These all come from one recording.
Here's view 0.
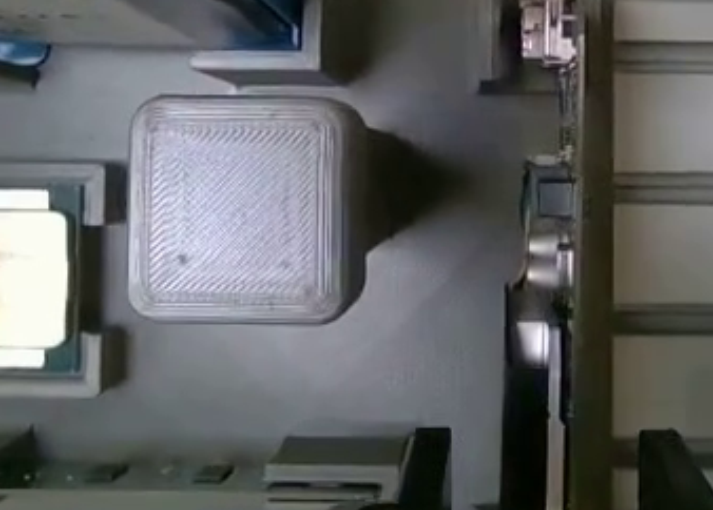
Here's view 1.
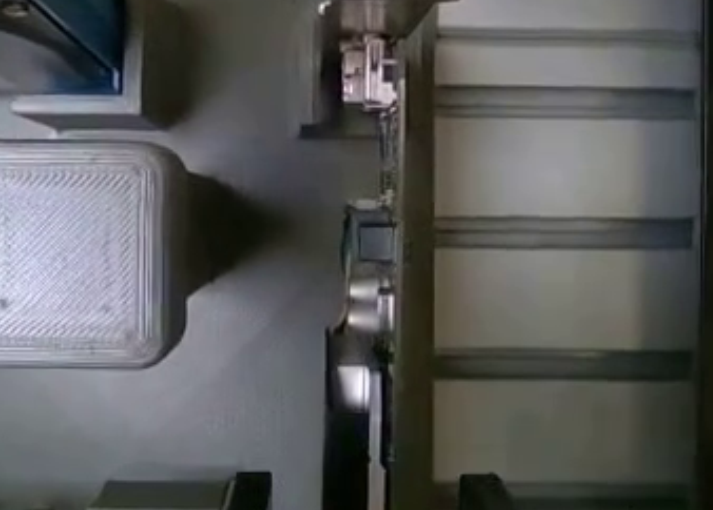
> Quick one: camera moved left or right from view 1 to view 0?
left
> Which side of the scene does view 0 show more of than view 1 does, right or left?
left
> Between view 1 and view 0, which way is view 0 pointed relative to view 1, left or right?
left
